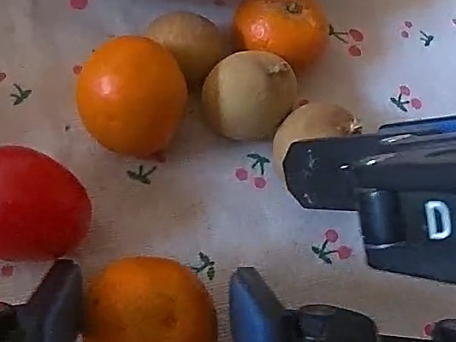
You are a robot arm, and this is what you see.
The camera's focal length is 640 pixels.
Q1. To shift a zoomed-in viewing window from the orange at <146, 310> over to the matte tan round fruit at <251, 86>, would the window move left or right?
a: left
b: right
A1. b

Q2. If I poke the orange at <146, 310> on its left side, will it slide toward the centre of the photo?
a: yes
b: no
A2. a

